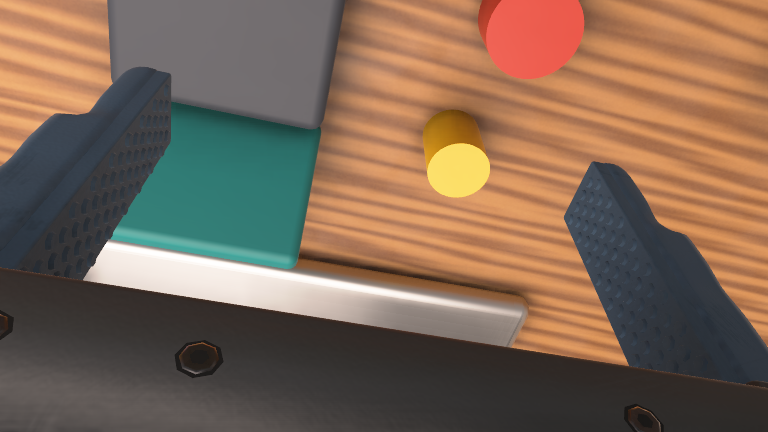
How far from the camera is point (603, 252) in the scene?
0.451ft

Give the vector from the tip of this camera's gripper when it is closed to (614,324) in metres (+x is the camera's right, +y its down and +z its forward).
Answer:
(0.053, 0.042, -0.023)

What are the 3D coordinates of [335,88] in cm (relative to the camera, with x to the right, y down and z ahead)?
(-3.3, -8.6, 38.1)

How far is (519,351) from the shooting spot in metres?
0.07

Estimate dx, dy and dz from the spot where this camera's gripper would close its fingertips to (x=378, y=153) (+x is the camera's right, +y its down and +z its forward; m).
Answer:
(-0.004, -0.028, 0.258)

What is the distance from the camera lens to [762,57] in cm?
37.0

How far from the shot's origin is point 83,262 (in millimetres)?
102

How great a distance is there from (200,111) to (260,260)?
105mm

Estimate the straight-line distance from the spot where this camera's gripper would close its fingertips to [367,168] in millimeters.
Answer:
266

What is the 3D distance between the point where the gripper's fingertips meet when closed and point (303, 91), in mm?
203

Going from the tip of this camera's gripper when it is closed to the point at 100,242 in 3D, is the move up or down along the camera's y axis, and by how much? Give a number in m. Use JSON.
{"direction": "down", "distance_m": 0.023}

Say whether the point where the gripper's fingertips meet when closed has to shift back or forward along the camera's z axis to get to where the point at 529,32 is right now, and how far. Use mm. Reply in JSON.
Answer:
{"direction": "forward", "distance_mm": 175}

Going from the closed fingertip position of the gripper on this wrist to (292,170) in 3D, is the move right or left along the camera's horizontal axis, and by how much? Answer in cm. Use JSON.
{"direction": "left", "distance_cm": 5.8}

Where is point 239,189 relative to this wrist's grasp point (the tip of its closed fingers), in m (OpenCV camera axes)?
(-0.089, 0.001, 0.197)

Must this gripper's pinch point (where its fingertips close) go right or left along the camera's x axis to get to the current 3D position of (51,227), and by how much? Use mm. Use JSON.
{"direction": "left", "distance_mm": 52}

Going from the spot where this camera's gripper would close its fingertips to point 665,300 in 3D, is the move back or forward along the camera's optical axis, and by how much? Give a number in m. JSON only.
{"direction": "back", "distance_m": 0.040}

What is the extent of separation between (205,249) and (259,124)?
8.8 centimetres

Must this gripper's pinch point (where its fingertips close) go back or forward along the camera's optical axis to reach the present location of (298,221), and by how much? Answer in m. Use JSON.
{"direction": "forward", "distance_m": 0.198}

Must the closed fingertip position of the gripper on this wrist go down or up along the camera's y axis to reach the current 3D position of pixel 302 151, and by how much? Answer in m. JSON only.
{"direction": "up", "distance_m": 0.024}

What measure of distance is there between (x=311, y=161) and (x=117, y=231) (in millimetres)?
123
